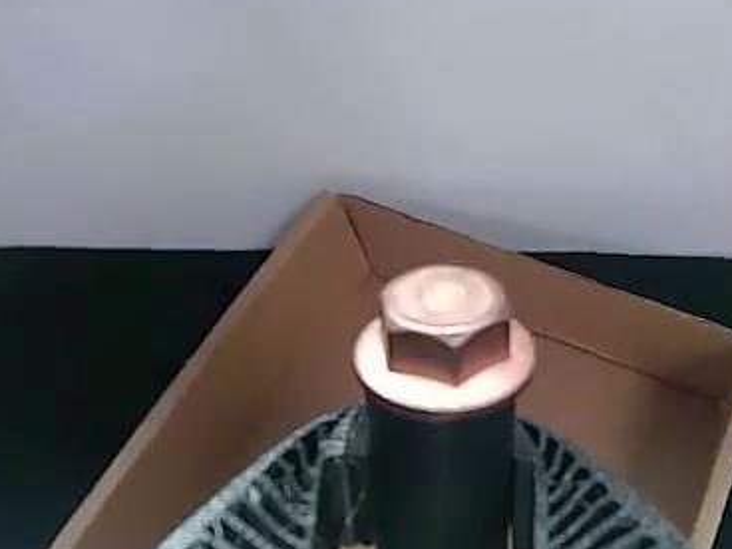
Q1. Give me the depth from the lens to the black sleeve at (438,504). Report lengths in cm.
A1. 11.5

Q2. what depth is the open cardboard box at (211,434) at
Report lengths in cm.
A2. 28.8

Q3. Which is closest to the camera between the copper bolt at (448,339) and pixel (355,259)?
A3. copper bolt at (448,339)

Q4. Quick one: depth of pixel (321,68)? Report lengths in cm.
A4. 28.4

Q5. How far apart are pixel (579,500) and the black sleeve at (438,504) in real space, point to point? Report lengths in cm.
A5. 1.9

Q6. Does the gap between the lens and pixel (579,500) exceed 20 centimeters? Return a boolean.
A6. False

